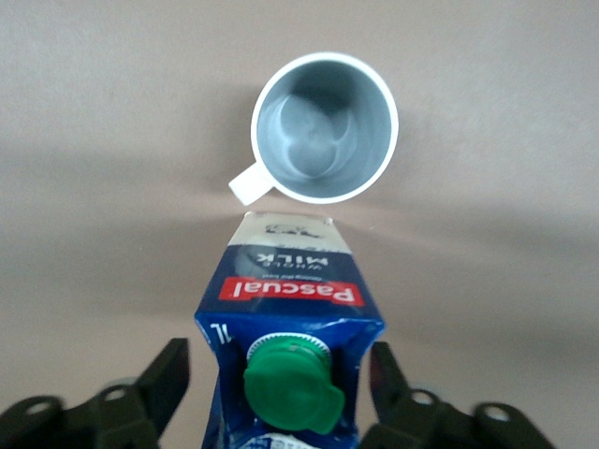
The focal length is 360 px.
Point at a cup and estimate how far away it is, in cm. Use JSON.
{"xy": [325, 122], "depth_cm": 29.0}
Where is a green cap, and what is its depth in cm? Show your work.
Position in the image: (292, 395)
Edges: (293, 336), (293, 430)
Apparent size = 430 − 336 = 94 px
Physical size ≈ 3.5 cm
Distance from the camera = focal length × physical size ÷ apparent size = 360 × 3.5 ÷ 94 = 13.4 cm
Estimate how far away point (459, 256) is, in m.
0.323
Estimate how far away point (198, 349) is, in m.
0.338
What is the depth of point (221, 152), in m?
0.296
